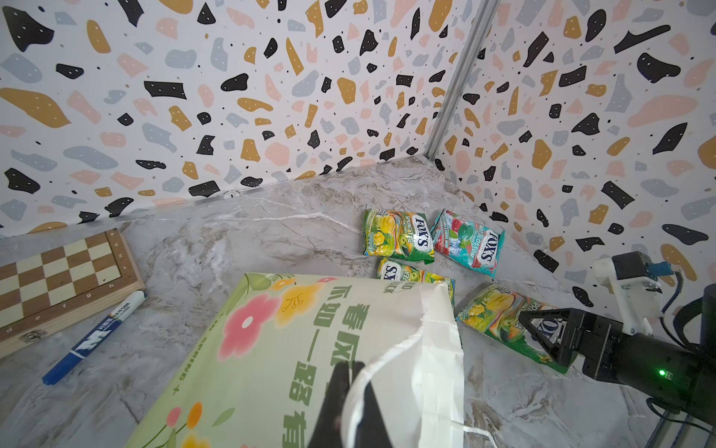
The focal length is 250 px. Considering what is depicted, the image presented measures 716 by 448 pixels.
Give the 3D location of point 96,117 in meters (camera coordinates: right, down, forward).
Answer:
(-0.397, -0.169, 0.385)

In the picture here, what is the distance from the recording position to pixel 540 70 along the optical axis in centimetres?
54.2

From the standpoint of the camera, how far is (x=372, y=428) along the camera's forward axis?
63 millimetres

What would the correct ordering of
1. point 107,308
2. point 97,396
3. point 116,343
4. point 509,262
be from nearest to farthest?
point 97,396, point 116,343, point 107,308, point 509,262

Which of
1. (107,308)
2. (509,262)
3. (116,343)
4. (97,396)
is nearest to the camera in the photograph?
(97,396)

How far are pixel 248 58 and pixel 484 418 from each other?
0.657 metres

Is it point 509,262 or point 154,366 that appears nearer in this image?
point 154,366

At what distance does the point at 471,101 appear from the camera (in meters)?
0.686

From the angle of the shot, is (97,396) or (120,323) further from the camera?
(120,323)

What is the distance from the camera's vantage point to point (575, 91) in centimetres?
50.4

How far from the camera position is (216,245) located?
0.467 meters

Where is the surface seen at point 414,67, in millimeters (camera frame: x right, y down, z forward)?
(149, -379, 609)

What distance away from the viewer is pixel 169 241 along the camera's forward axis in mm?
457

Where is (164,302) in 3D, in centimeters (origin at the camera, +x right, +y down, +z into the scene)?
(-29.5, 10.0, 38.8)

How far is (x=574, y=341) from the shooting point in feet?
0.953

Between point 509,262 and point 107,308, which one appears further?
point 509,262

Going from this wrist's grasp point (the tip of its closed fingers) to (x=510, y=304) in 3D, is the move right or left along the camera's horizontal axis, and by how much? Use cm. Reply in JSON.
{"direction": "right", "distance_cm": 27.2}

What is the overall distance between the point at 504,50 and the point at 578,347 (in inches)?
24.11

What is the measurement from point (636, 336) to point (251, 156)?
66.5 cm

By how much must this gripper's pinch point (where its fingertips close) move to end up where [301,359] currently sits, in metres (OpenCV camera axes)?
(-0.030, 0.015, 0.044)

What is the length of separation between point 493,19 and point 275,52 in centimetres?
51.7

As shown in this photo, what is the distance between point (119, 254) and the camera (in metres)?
0.392

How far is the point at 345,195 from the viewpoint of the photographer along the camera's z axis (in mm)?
616

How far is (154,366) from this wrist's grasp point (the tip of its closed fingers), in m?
0.377

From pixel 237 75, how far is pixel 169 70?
10.0cm

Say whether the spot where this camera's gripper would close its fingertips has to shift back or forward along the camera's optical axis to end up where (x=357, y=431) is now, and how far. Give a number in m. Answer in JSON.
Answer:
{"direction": "back", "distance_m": 0.030}

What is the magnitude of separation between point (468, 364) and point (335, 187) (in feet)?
1.464
